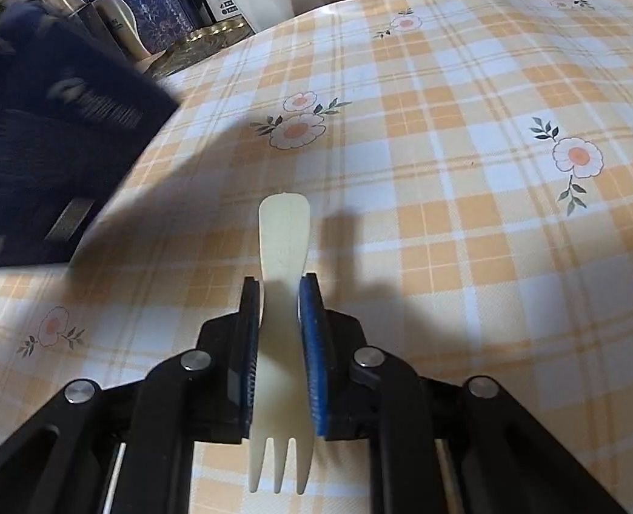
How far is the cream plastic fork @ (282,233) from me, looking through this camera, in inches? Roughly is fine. 6 in
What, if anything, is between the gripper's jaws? A pale cream fork.
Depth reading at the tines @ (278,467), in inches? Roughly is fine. 4 in
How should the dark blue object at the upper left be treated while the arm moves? Steer clear of it to avoid bumping it.
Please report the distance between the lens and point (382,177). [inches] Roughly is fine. 8 in
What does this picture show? A black two-jawed gripper is over a table or surface covered with an orange and white checked floral cloth, with a pale fork between its jaws and a dark blue object at the upper left.
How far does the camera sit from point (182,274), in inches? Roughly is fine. 8 in
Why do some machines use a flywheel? A flywheel stores rotational energy and helps keep the machine's speed steady.
